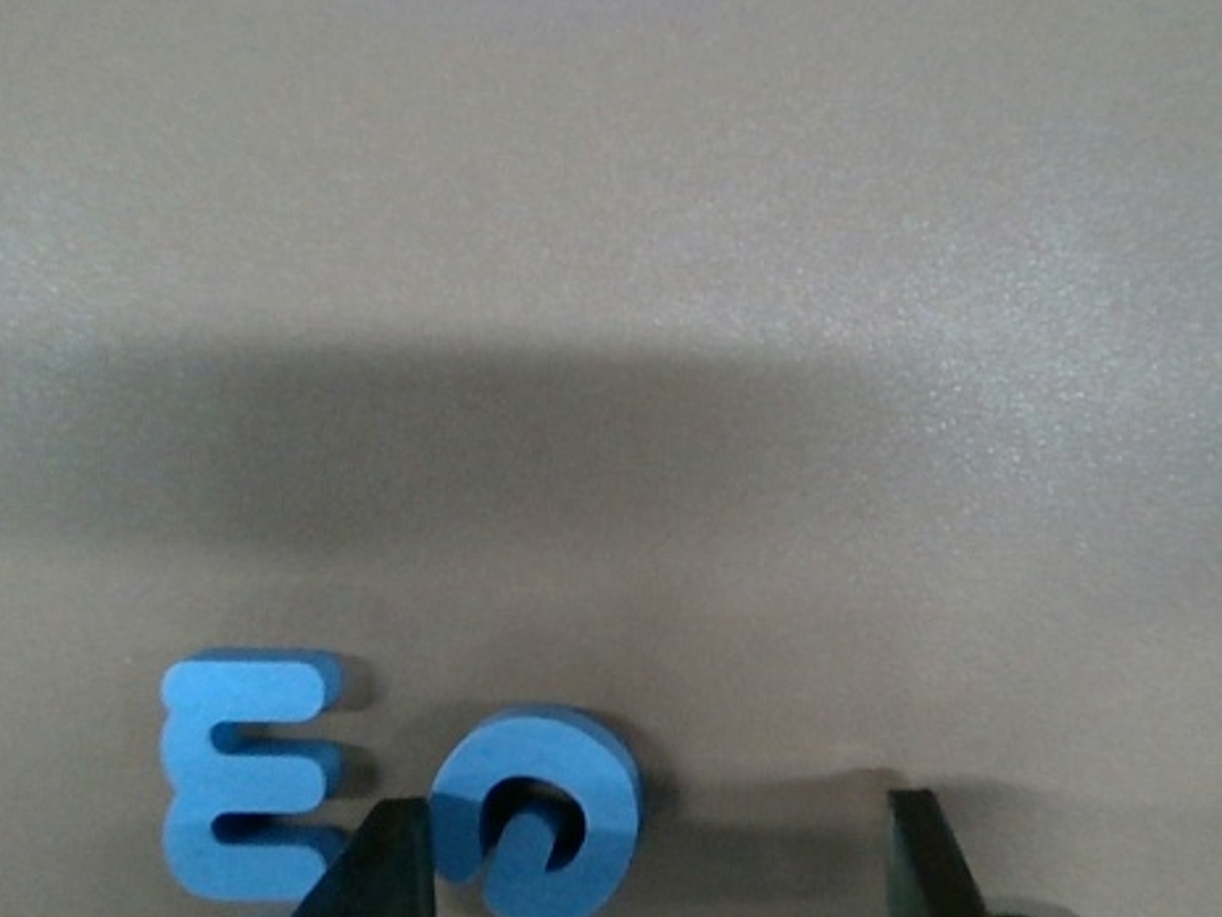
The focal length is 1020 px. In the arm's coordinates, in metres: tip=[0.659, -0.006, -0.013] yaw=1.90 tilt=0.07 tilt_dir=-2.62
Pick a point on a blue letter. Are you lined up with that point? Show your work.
Blue letter: pixel (233, 781)
Where the gripper would land: (660, 828)
Error right in the image ~ -0.062 m
Error up in the image ~ 0.013 m
Image right, in the arm's axes = (cos(yaw), sin(yaw)) = (cos(1.90), sin(1.90)) = (-0.323, 0.946)
Image up, in the arm's axes = (-sin(yaw), cos(yaw)) = (-0.946, -0.323)
Move = error right * image right + error up * image up = -0.062 * (-0.323, 0.946) + 0.013 * (-0.946, -0.323) = (0.008, -0.063) m
Goal = tip + move = (0.659, -0.006) + (0.008, -0.063) = (0.667, -0.069) m
Distance to move = sqrt(0.008**2 + (-0.063)**2) = 0.064 m
Lined up (within 0.02 m)? 0.064 >= 0.02, so no
